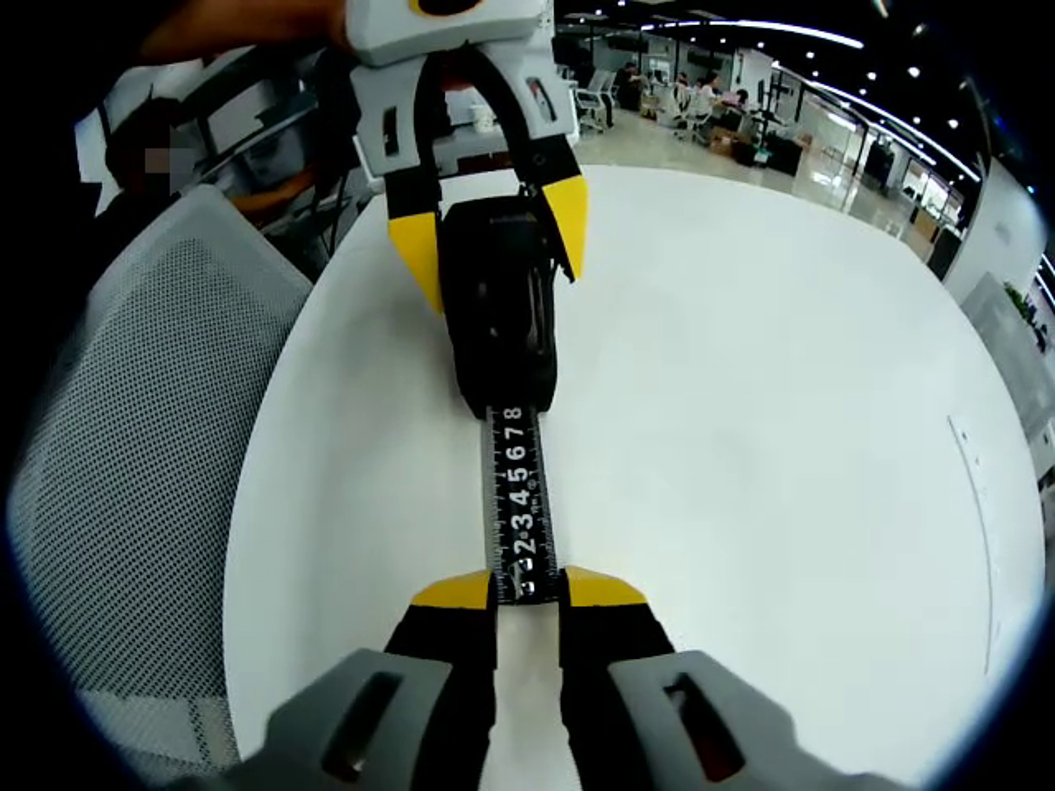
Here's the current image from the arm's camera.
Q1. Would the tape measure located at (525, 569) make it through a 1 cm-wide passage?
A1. No

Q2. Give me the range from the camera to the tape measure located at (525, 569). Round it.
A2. Looks like 12 cm.

